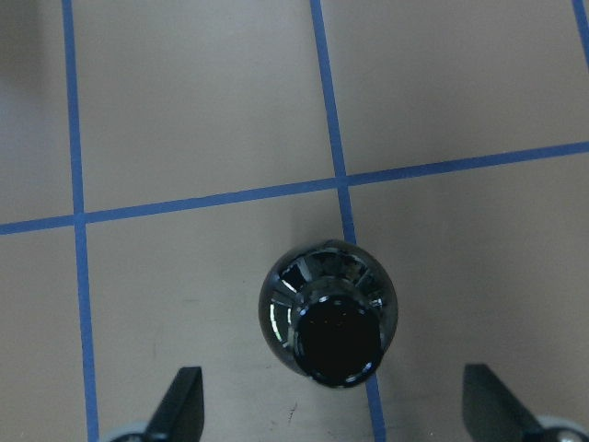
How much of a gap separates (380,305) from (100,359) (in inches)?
10.88

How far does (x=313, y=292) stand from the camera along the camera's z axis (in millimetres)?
129

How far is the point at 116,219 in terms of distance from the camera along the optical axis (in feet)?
1.266

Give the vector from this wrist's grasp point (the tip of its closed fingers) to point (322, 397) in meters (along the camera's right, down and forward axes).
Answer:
(0.008, 0.091, 0.198)

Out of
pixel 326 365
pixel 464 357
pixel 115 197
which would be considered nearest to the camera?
pixel 326 365

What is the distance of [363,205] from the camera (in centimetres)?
37.9

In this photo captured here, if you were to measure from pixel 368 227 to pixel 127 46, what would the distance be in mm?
287

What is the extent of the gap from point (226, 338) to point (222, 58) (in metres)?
0.258

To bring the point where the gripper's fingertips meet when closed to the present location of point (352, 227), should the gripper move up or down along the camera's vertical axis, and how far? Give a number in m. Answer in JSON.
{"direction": "up", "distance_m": 0.052}

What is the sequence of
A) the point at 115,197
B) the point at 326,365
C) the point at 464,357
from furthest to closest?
1. the point at 115,197
2. the point at 464,357
3. the point at 326,365

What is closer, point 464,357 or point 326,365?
point 326,365

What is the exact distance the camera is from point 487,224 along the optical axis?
0.372m

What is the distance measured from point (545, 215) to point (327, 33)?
0.257 meters

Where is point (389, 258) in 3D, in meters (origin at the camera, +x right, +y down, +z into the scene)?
(0.080, 0.033, 0.372)

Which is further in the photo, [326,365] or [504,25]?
[504,25]

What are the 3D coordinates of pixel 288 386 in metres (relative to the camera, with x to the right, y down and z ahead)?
(-0.009, 0.141, 0.361)

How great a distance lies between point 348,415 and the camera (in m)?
0.356

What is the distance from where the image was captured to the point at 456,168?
38.0 centimetres

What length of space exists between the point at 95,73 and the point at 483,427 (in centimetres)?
42.5

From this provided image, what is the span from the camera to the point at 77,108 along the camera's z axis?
402 millimetres

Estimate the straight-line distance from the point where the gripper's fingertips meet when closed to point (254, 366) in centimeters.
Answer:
22.0

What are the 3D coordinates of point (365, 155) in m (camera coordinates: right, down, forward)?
(0.061, -0.059, 0.385)

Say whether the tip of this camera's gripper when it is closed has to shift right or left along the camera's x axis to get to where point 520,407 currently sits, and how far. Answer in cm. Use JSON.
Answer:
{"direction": "right", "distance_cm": 4.9}

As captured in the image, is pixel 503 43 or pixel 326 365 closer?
pixel 326 365

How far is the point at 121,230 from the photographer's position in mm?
384

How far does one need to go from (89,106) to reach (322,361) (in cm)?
37.6

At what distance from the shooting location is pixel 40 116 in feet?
1.319
